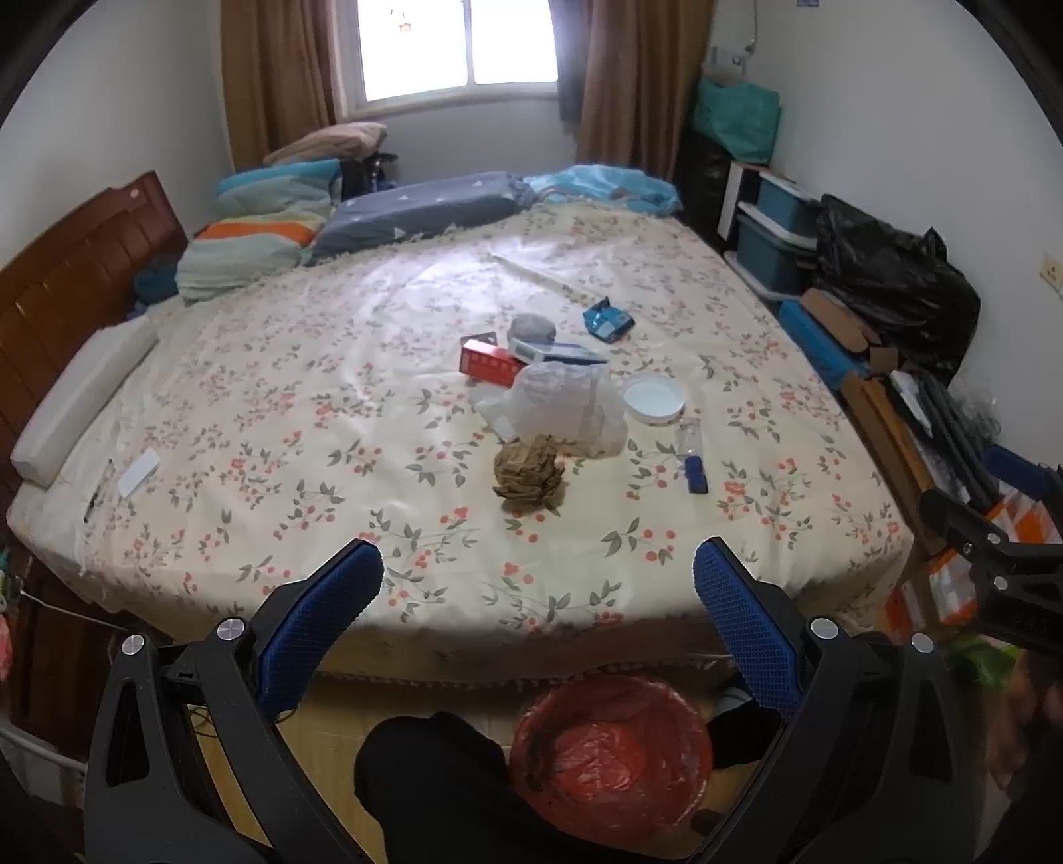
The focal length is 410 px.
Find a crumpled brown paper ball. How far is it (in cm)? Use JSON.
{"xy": [529, 474], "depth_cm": 41.0}
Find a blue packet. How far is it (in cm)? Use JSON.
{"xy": [608, 321], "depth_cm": 64.5}
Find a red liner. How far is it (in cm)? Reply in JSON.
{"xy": [612, 751], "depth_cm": 64.4}
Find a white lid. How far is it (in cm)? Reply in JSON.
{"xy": [654, 397], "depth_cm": 54.5}
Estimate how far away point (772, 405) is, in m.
0.53
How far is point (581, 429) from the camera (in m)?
0.45
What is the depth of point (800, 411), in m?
0.52
